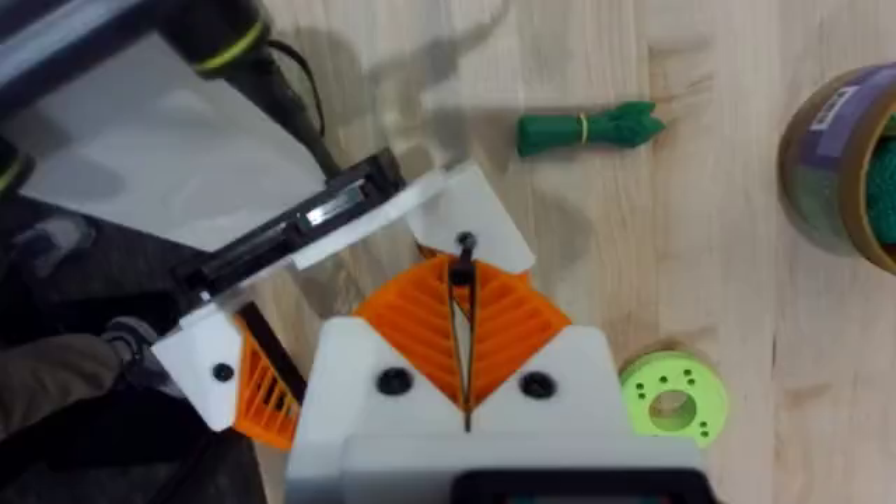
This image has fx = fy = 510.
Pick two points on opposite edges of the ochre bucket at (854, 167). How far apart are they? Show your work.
Real size ≈ 13.3 cm
Edges: (836, 77), (836, 252)
Size in pixels = 252 - 77 = 175 px
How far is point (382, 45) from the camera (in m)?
0.376
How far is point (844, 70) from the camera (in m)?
0.364
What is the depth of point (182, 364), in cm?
23.9
